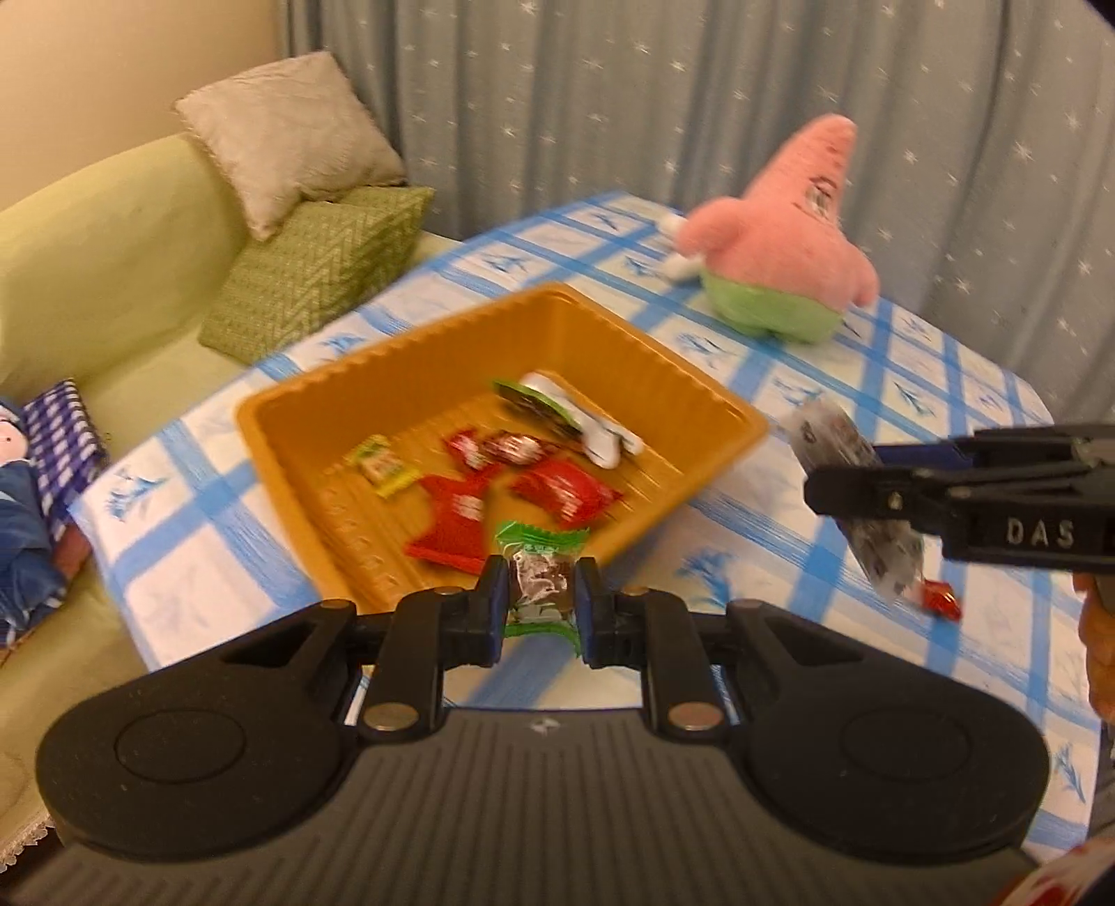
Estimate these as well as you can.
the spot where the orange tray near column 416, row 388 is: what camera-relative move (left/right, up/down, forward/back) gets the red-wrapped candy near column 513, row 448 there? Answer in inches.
Left: 2.8 in, then up: 1.7 in, then forward: 0.7 in.
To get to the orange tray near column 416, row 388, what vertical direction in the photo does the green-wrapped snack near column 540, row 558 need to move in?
Up.
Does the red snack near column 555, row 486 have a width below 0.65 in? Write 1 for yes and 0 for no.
0
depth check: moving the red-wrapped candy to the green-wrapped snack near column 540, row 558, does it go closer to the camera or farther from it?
Closer.
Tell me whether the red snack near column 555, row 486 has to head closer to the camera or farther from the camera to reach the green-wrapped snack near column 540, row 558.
Closer.
